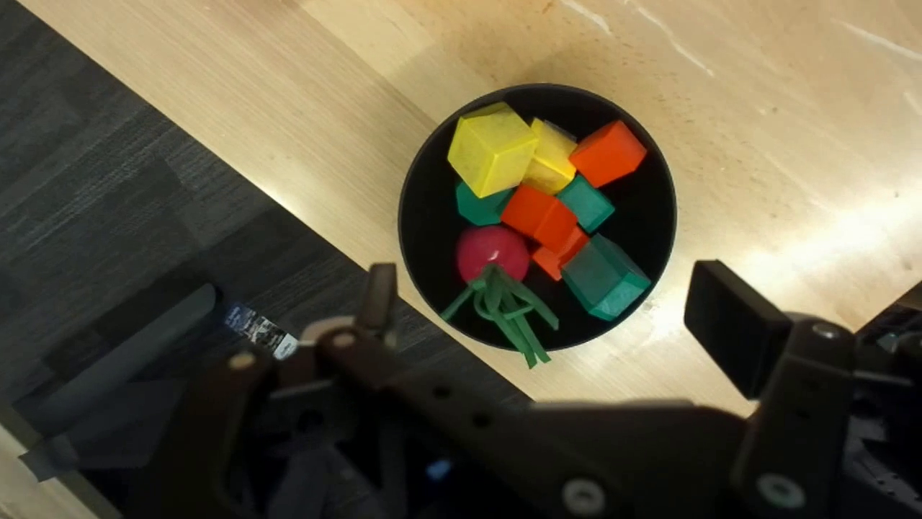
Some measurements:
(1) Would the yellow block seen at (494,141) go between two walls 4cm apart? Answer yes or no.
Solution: No
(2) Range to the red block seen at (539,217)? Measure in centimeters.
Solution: I'd say 33.8cm.
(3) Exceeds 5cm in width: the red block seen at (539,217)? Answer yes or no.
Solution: No
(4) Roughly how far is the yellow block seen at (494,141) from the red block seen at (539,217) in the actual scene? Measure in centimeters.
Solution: Close to 5.9cm.
